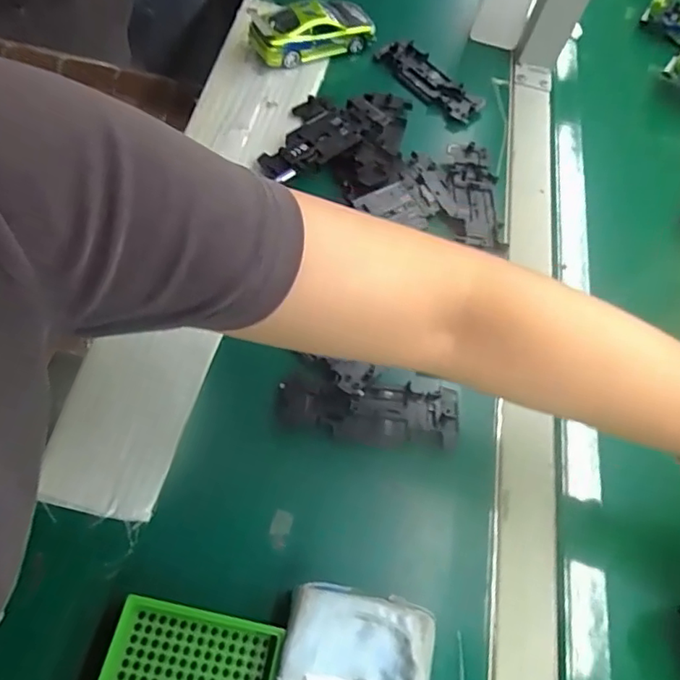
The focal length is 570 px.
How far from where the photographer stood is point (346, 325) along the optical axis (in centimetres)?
27.7

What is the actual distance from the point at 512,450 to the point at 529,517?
1.83 inches

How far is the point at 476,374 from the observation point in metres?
0.312

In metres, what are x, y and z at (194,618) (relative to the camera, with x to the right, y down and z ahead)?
(-0.083, 0.158, 0.323)

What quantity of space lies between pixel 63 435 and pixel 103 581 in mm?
95

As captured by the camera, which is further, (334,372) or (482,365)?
(334,372)

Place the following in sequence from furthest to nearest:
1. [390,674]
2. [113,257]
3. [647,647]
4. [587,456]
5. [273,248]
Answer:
[587,456] > [647,647] > [390,674] > [273,248] > [113,257]

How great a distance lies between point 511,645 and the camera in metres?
0.355

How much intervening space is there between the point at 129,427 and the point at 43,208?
0.209m

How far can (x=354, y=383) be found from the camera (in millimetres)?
409

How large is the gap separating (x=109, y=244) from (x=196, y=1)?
741 mm

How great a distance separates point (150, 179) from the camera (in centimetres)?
20.8

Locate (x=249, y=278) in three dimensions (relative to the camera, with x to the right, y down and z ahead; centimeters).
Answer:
(-3.7, -2.5, 23.5)

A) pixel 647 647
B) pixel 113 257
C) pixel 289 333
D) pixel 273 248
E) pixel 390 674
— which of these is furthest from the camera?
pixel 647 647

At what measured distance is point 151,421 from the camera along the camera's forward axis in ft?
1.236

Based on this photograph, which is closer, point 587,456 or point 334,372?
point 334,372

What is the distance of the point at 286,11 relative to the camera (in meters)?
0.560

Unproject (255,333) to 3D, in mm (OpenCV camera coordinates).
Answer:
(-43, -3, 285)

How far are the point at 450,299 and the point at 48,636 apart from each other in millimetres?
291

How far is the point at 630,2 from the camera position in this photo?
794 mm

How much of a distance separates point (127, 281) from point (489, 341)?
0.574ft

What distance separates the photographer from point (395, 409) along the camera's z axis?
409mm

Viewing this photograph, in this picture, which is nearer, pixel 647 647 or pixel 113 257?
pixel 113 257
